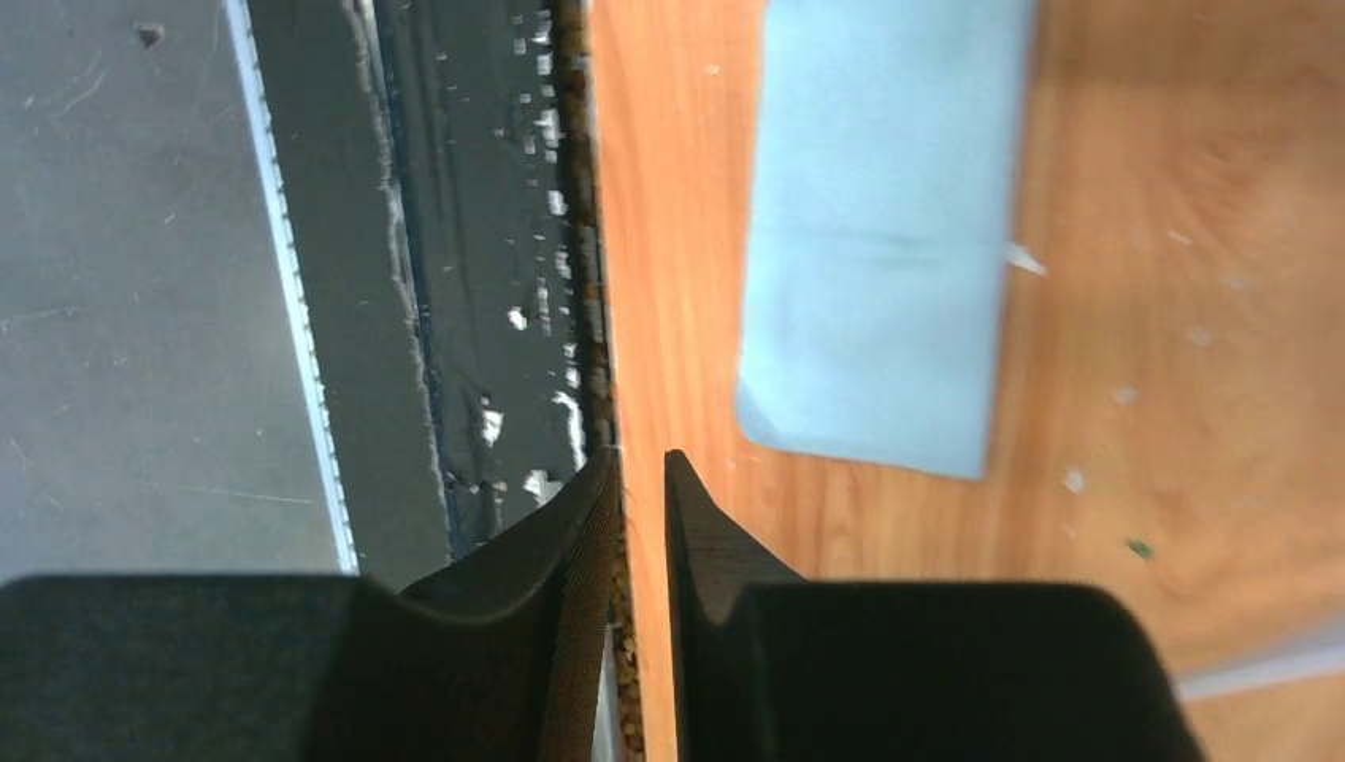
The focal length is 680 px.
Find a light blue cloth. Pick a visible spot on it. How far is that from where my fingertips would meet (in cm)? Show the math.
Where the fingertips would meet: at (639, 467), depth ≈ 14.9 cm
Light blue cloth: at (881, 229), depth ≈ 18.6 cm
Ahead = object depth - fingertip depth = 18.6 - 14.9 = 3.7 cm
Right of the fingertips ≈ 6.4 cm
Down from the fingertips ≈ -6.0 cm
Total distance = √(ahead² + right² + down²) = √(3.7² + 6.4² + (-6.0)²) = 9.5 cm
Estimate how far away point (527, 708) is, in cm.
5.8
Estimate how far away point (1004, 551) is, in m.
0.198
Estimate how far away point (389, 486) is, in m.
0.278
